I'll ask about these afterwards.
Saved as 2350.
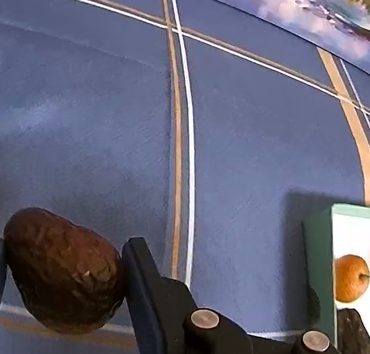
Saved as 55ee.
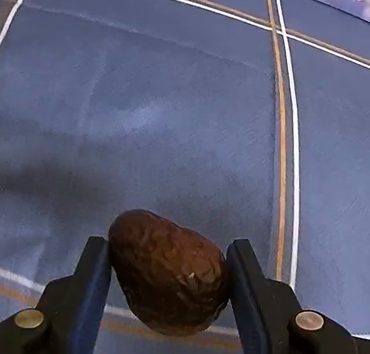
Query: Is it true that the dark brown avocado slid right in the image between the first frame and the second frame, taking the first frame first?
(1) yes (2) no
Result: 1
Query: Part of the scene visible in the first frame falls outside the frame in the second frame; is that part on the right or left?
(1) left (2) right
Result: 2
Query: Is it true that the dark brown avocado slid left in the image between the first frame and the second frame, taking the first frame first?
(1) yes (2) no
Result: 2
